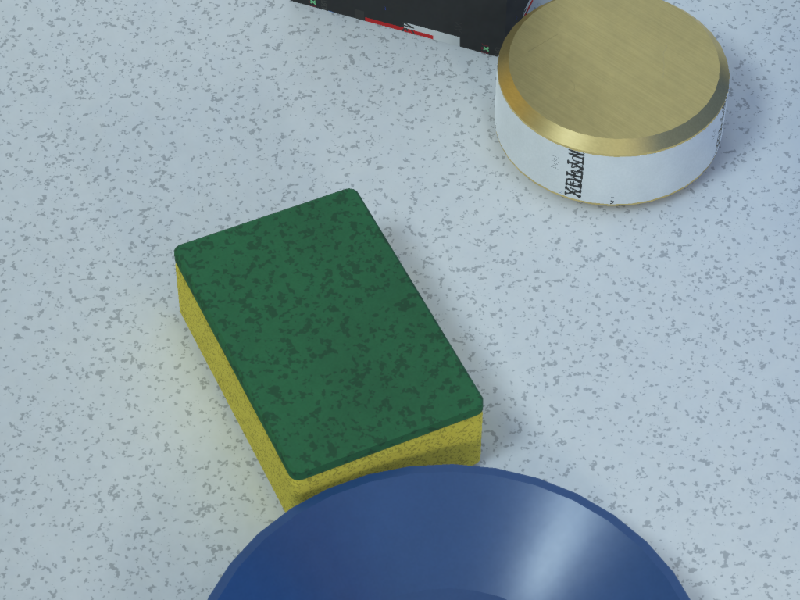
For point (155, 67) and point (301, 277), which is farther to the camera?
point (155, 67)

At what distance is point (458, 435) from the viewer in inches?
32.05

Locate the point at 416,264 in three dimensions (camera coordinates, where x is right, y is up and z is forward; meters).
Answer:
(0.006, 0.013, 0.890)

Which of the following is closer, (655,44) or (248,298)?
(248,298)

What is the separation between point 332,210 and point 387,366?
0.233ft

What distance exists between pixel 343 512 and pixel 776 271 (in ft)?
0.64

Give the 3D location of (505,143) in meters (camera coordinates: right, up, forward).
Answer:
(0.039, 0.058, 0.915)

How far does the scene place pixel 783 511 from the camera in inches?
32.36

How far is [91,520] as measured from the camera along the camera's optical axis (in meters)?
0.82

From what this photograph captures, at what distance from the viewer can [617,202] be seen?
2.958ft

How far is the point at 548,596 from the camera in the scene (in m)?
0.79

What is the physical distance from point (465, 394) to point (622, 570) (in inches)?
3.04

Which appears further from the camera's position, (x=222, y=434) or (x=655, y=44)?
(x=655, y=44)

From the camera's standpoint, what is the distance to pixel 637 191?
89.8 cm

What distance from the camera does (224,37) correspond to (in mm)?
964

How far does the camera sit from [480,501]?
0.80 metres

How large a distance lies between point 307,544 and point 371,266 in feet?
0.35
